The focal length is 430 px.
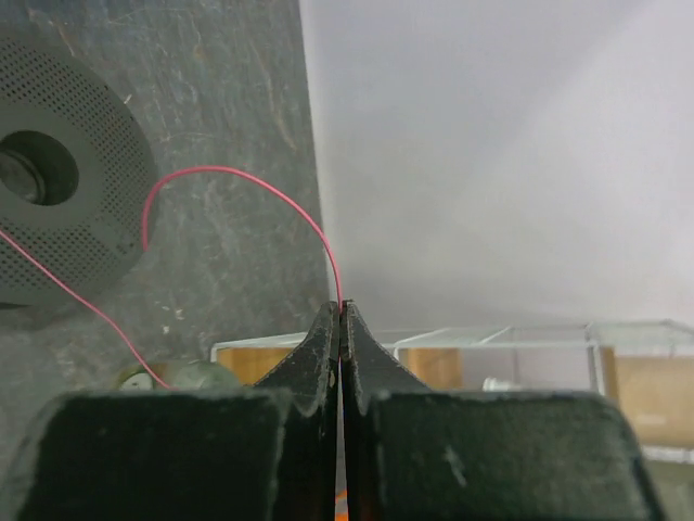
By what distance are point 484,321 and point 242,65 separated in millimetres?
540

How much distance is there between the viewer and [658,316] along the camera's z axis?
1.866 feet

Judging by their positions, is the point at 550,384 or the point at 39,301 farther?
the point at 550,384

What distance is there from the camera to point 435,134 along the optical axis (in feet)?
2.327

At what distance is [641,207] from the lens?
0.577 meters

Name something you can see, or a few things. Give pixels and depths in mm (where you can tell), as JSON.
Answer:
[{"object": "thin red cable", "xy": [217, 168]}, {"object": "dark perforated spool", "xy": [54, 185], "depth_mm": 349}, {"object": "grey tabletop", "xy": [217, 65], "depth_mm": 576}]

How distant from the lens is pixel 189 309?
0.490 m

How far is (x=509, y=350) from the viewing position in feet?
2.165

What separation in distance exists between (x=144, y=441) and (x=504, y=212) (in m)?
0.688

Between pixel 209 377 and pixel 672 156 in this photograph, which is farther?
pixel 672 156

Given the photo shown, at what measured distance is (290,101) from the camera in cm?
72.5

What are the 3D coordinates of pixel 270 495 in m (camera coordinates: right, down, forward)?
(-0.006, 0.017, 0.031)

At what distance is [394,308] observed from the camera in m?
0.747

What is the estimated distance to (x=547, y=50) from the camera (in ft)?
2.062

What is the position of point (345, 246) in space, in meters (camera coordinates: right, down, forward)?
(0.000, -0.026, 0.788)

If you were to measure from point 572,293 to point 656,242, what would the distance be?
126 millimetres

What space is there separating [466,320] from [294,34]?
0.588 meters
